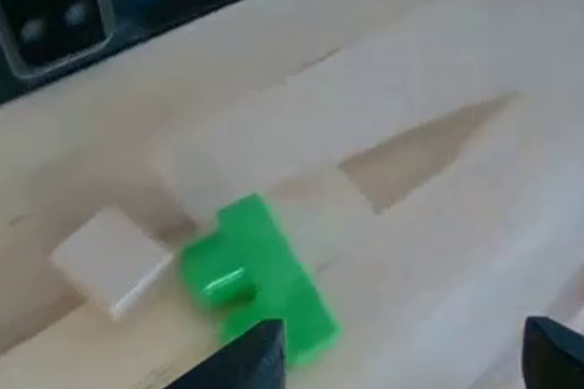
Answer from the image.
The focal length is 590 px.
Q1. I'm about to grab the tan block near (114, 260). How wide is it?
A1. 33 millimetres

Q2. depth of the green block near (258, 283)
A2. 216 millimetres

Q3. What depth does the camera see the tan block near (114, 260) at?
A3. 204 millimetres

